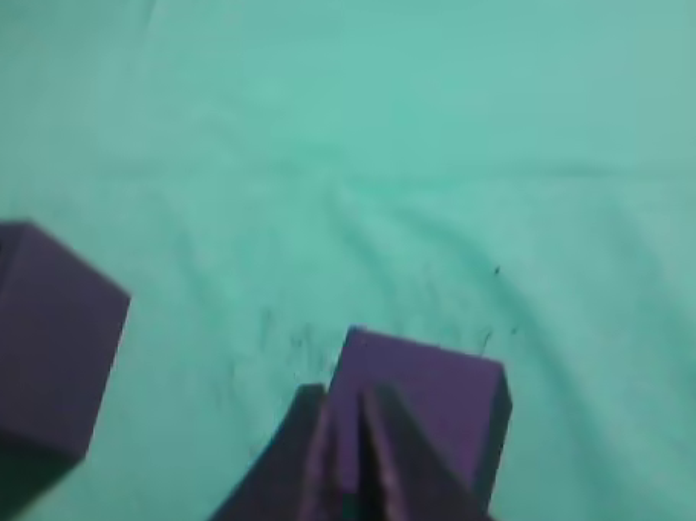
The depth of the cube block located at (426,387) is 10in.
Relative to the camera, the surface at (150,200) sits at a depth of 15in.
Taking depth into account, the surface at (150,200) and the cube block located at (426,387) are 8in apart.
